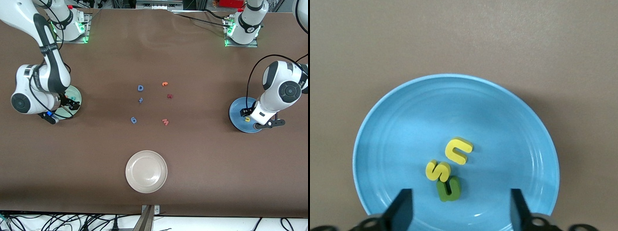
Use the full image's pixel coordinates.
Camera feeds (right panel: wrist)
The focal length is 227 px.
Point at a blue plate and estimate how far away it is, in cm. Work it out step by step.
Pixel: (391, 122)
Edge pixels: (353, 162), (557, 162)
Size in pixels = 557 - 353 = 204 px
Real size ≈ 18.9 cm
Depth = focal length × real size / size in pixels = 227 × 18.9 / 204 = 21.0 cm
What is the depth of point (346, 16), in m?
0.214
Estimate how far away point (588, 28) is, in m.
0.198
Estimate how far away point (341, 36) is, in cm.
21.8
